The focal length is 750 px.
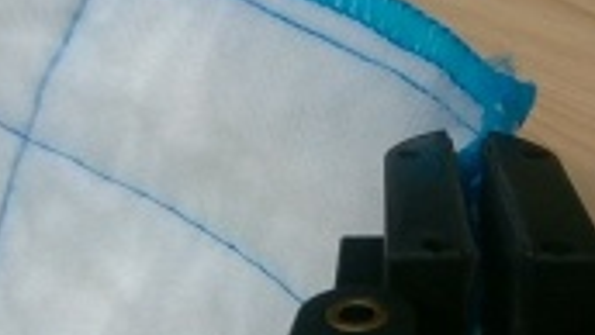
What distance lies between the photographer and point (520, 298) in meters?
0.073

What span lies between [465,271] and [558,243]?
10 millimetres

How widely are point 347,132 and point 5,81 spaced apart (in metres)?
0.056

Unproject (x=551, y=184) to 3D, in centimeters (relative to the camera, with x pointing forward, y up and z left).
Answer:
(8.4, -0.2, -2.9)

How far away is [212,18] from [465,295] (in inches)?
2.38

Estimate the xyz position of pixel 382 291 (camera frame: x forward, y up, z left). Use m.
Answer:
(0.070, -0.012, -0.008)

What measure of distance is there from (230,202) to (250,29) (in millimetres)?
25

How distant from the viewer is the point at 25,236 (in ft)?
0.424

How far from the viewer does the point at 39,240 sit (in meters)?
0.128

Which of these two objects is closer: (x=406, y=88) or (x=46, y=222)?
(x=406, y=88)

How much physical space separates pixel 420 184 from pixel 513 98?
0.027 m

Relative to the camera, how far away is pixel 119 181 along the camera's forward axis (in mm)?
117

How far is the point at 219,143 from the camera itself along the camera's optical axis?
10.8cm

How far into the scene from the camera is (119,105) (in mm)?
116

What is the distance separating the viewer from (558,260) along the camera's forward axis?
7.1 cm

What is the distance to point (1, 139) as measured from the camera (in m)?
0.124

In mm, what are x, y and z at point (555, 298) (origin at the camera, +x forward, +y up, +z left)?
(71, -13, -25)

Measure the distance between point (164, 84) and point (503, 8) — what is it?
5.27 inches

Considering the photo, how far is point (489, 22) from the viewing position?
0.699 ft
